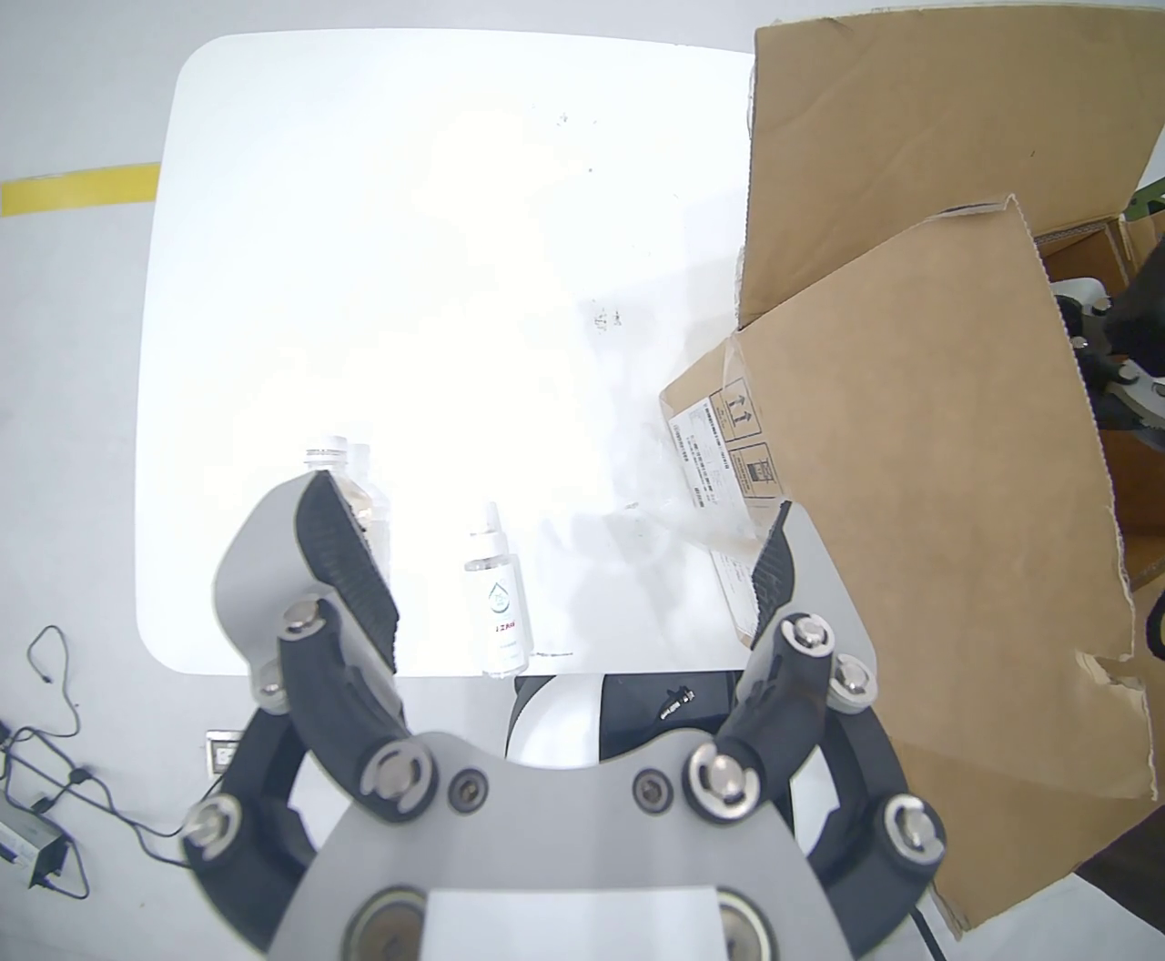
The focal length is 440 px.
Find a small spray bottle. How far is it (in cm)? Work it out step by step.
Pixel: (491, 571)
Edge pixels: (478, 517), (508, 676)
Size in pixels = √((508 - 478)² + (676 - 517)²) = 162 px
True size ≈ 12.7 cm
Distance from the camera = focal length × true size / size in pixels = 440 × 12.7 / 162 = 34.5 cm
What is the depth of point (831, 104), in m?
0.16
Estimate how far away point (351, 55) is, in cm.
37.6
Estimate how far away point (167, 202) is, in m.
0.36
